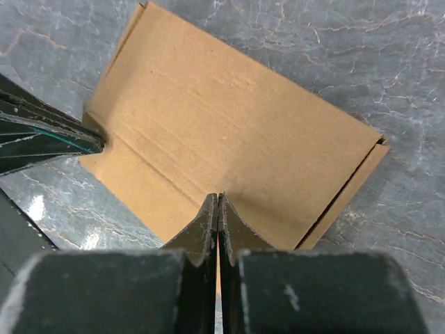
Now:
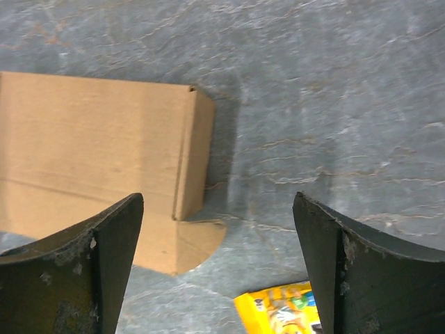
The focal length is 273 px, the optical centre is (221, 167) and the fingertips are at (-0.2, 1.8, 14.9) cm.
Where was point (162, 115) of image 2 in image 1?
[326, 151]
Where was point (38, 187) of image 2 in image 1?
[131, 150]
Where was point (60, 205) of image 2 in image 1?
[148, 181]
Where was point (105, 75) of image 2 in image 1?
[254, 51]
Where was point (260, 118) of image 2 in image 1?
[419, 199]
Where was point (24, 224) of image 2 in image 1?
[106, 174]
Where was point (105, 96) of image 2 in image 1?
[260, 89]
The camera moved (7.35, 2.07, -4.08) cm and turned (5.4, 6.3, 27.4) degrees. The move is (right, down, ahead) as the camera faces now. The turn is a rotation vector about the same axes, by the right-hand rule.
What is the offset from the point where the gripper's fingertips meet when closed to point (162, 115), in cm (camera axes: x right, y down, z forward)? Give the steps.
Same point in image 1: (326, 151)
Lens distortion: small
Corrected for the turn = (326, 151) rotated by (-5.4, -6.3, -27.4) degrees = (281, 138)
Disparity in x = 281 - 162 = 119 px
Pixels from centre = 281 - 221 = 60 px
Depth = (focal length * move right - pixels from centre * move ahead) / disparity = (273 * 7.35 - 60 * (-4.08)) / 119 = (2006.55 - (-244.8)) / 119 = 2251.35 / 119 = 18.9 cm
Right of the camera = (x - centre x) * depth / focal length = (162 - 221) * 18.9 / 273 = -4.1 cm
Down from the camera = (y - centre y) * depth / focal length = (115 - 167) * 18.9 / 273 = -3.6 cm
From the fingertips = (right, down, depth) - fingertips = (-4.1, -3.6, 18.9) - (-0.2, 1.8, 14.9) = (-3.9, -5.4, 4.0) cm
Between the fingers? no
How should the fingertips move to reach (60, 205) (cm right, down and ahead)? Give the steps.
Same point in image 1: (148, 181)
Lens distortion: small
Corrected for the turn = (148, 181) rotated by (-5.4, -6.3, -27.4) degrees = (136, 248)
Disparity in x = 136 - 60 = 76 px
Pixels from centre = 136 - 221 = -85 px
Depth = (focal length * move right - pixels from centre * move ahead) / disparity = (273 * 7.35 - (-85) * (-4.08)) / 76 = (2006.55 - 346.8) / 76 = 1659.75 / 76 = 21.8 cm
Right of the camera ≈ -13.0 cm
Down from the camera ≈ 3.1 cm
From the fingertips = (right, down, depth) - fingertips = (-13.0, 3.1, 21.8) - (-0.2, 1.8, 14.9) = (-12.8, 1.3, 6.9) cm
Between the fingers? no
